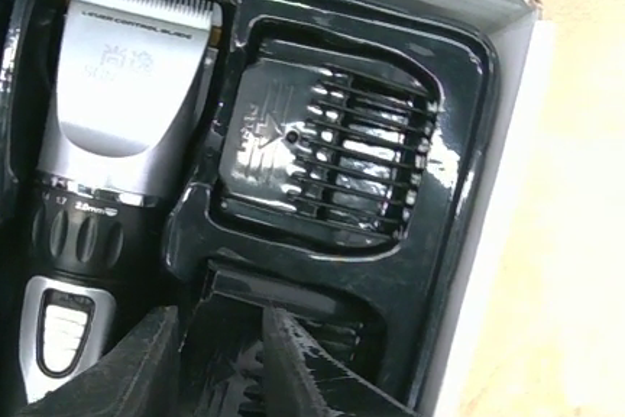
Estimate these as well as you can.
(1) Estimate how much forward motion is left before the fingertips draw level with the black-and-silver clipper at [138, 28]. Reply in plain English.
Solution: 2.7 inches or so.
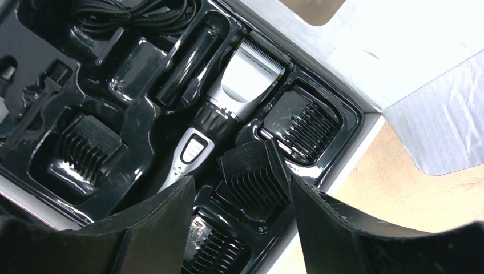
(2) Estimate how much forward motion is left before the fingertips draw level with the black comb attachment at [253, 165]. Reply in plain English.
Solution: 1.2 inches or so.
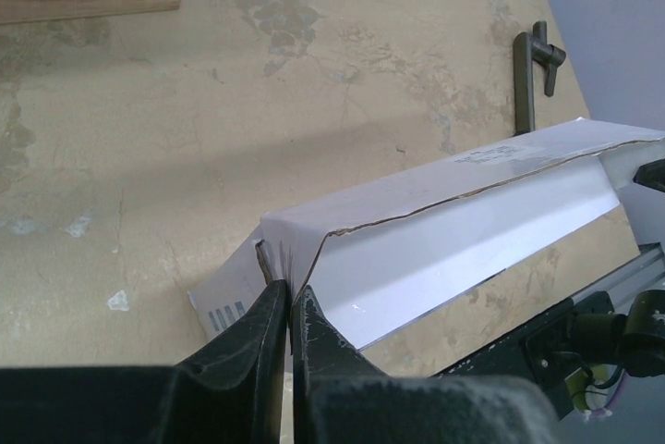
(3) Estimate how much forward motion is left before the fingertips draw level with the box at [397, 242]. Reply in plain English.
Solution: 1.5 inches or so.
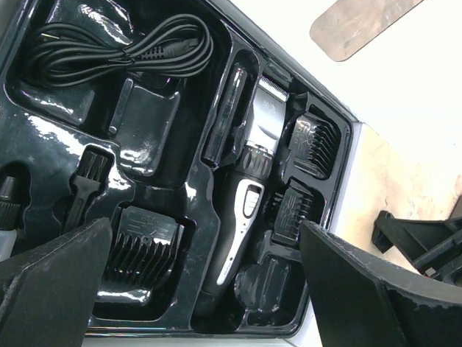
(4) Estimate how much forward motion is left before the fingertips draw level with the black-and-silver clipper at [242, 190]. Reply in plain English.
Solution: 2.2 inches or so.
